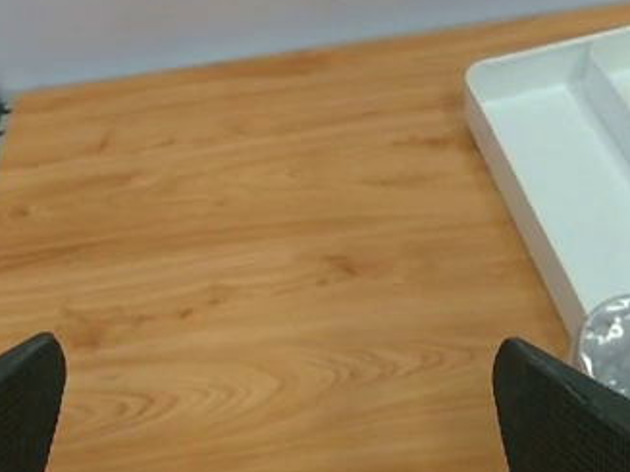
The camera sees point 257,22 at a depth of 0.672 metres.
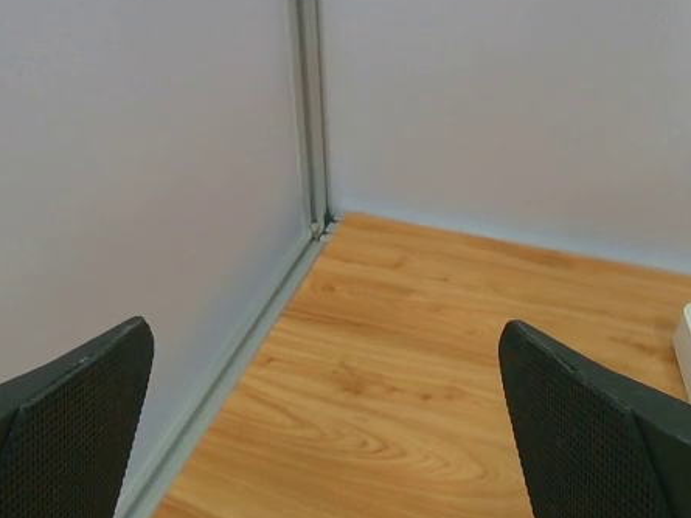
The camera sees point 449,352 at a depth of 0.614 metres.
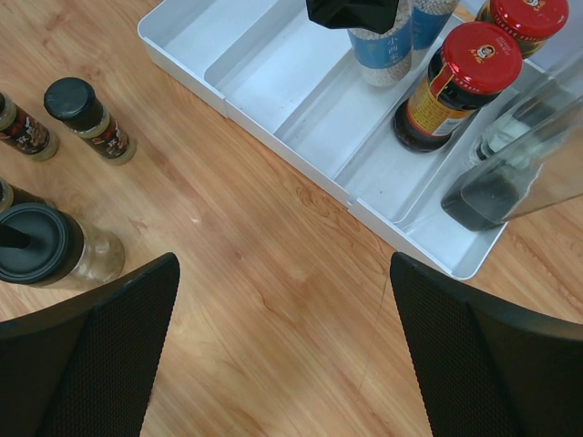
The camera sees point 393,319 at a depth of 0.366 metres.
